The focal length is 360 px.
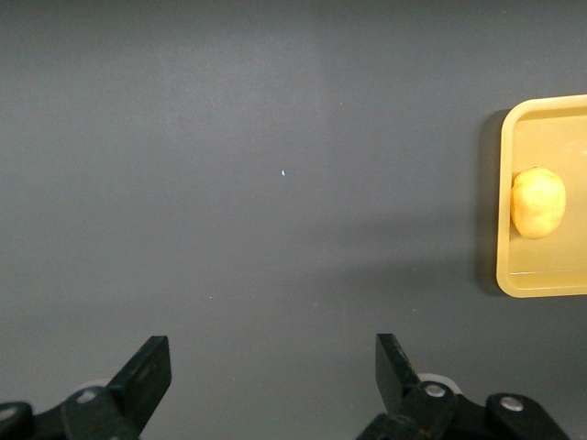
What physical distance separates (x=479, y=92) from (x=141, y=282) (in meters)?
0.554

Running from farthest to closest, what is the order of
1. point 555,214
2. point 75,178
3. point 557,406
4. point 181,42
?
point 557,406 → point 75,178 → point 181,42 → point 555,214

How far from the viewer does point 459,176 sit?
0.487m

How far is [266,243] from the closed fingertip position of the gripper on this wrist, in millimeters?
362

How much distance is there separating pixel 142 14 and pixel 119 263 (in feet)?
1.161

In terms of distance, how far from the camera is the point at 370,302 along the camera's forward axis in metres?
0.534

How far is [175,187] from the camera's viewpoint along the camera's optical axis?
51.3 centimetres

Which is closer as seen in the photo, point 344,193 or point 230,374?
point 344,193

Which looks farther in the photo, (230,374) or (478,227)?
(230,374)

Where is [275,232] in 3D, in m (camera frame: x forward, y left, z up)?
(0.519, 0.030, -0.012)

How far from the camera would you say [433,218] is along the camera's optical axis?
50.1cm

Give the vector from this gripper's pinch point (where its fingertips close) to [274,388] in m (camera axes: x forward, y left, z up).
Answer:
(0.410, 0.025, -0.205)

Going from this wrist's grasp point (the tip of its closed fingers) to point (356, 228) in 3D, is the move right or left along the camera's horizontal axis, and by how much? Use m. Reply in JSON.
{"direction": "right", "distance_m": 0.096}

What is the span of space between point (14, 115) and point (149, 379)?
0.553 meters

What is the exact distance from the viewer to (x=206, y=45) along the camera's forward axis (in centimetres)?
47.0

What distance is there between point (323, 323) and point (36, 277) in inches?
18.01

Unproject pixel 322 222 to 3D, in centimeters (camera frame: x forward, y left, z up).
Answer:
(51.2, -3.7, 0.2)

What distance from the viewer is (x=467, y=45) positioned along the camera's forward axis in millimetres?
452

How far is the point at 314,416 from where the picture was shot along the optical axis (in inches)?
22.90

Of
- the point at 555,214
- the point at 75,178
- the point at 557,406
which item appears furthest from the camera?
the point at 557,406

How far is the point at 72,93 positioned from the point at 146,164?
13.8 cm

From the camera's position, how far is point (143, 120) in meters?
0.495

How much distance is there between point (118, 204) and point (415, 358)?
0.508 meters

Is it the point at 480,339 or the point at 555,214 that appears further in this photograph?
the point at 480,339

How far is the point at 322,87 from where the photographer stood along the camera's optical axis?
0.473 metres

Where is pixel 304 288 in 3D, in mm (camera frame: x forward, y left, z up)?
(535, -13, -97)

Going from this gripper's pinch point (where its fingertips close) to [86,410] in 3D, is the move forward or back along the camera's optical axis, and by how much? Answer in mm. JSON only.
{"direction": "back", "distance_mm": 66}
